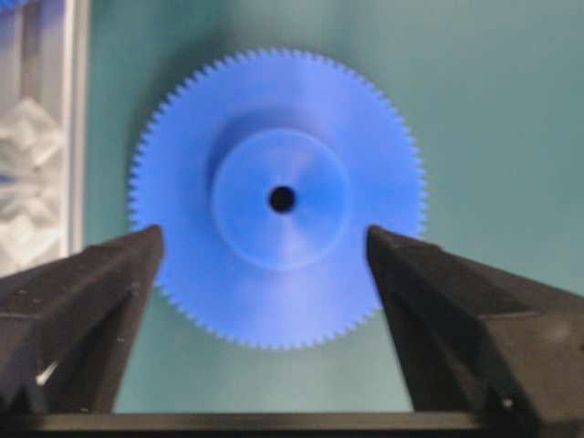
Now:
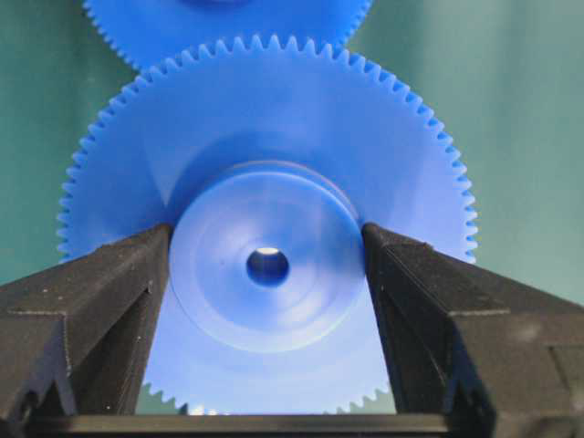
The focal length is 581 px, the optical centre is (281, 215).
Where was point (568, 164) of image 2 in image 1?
[438, 104]
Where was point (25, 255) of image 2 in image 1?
out of view
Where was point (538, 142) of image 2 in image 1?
[399, 77]
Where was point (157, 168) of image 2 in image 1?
out of view
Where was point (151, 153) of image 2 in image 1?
out of view
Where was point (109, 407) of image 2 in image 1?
on the gripper
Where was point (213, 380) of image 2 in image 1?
out of view
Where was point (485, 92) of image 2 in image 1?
[329, 13]
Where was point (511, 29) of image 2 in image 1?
out of view
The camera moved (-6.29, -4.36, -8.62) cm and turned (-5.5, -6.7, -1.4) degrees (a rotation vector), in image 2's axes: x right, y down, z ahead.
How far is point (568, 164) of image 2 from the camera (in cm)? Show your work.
Same point in image 1: (438, 104)
Lens distortion: small
Without the rotation = (438, 104) rotated by (5.5, 6.7, 1.4) degrees = (522, 44)
Parallax in y = 44 - 164 = -120 px
Pixels from centre = 44 - 215 = -171 px
Depth = (focal length * move down - pixels from centre * move ahead) / parallax = (581 * (-4.36) - (-171) * (-8.62)) / (-120) = (-2533.16 - 1474.02) / (-120) = -4007.18 / (-120) = 33.4 cm
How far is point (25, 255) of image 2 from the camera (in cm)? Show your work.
Same point in image 1: out of view, so can't triangulate
Depth ≈ 34.3 cm
